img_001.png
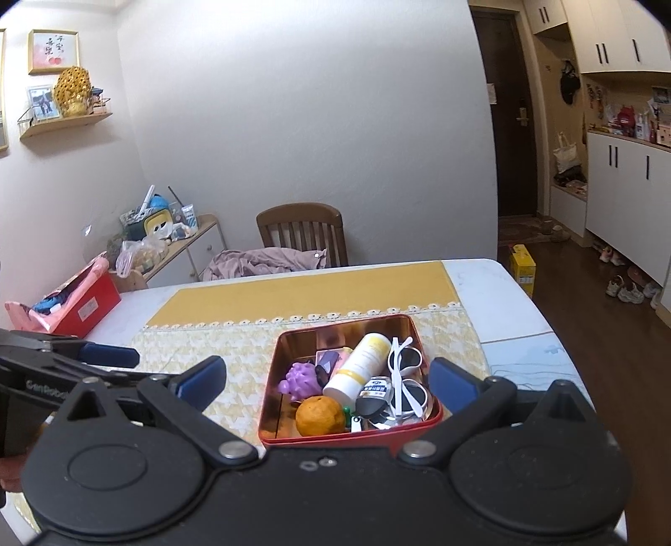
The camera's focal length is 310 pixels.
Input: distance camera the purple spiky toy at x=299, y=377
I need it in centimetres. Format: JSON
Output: {"value_cm": 35.9}
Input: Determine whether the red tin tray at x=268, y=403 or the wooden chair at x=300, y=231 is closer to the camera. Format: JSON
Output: {"value": "red tin tray"}
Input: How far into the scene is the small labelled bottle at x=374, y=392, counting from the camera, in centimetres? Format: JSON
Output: {"value_cm": 31.8}
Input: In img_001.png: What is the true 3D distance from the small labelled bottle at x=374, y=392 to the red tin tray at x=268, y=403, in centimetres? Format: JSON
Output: {"value_cm": 11.9}
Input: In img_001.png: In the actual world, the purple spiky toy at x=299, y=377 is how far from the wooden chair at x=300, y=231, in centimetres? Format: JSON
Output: {"value_cm": 104.4}
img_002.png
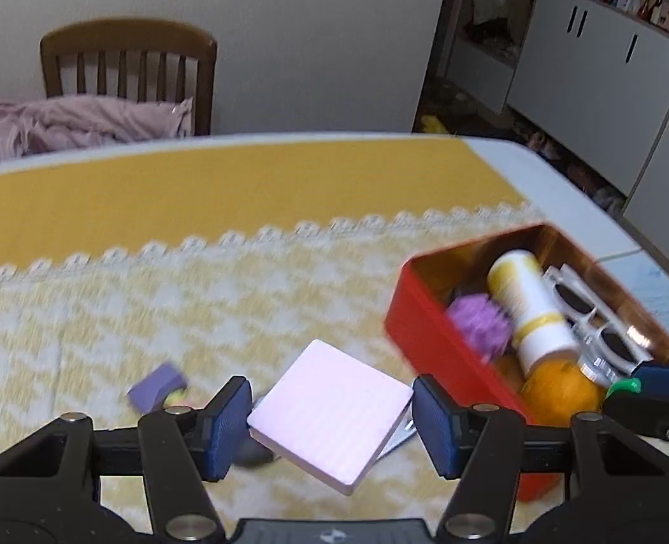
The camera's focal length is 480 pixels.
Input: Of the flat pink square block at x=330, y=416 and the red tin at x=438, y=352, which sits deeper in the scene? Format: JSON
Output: {"value": "red tin"}
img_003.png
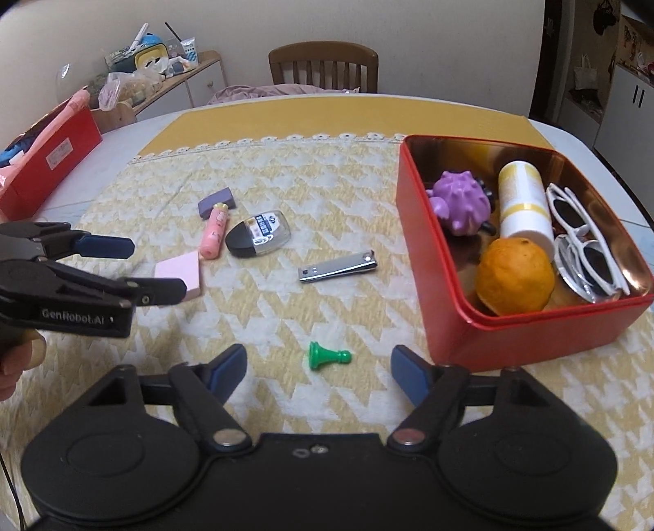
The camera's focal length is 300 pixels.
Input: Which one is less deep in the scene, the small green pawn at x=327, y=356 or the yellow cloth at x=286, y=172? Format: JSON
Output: {"value": "small green pawn"}
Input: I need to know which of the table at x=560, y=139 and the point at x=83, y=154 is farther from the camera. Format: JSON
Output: {"value": "point at x=83, y=154"}
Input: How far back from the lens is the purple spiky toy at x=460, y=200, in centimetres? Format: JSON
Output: {"value_cm": 19.7}
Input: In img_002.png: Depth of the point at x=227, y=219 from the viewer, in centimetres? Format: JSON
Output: {"value_cm": 44.1}
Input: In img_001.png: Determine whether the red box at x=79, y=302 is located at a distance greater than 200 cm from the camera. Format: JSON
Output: {"value": false}
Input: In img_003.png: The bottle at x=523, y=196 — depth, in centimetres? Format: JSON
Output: {"value_cm": 19.2}
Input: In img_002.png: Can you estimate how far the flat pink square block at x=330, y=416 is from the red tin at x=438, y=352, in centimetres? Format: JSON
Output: {"value_cm": 17.7}
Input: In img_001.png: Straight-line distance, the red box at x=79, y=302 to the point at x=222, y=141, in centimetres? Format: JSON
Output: {"value_cm": 90.7}
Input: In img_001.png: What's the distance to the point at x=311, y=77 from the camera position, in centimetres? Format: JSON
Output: {"value_cm": 105.2}
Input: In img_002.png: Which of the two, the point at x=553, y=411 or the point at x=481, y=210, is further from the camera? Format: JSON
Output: {"value": "point at x=481, y=210"}
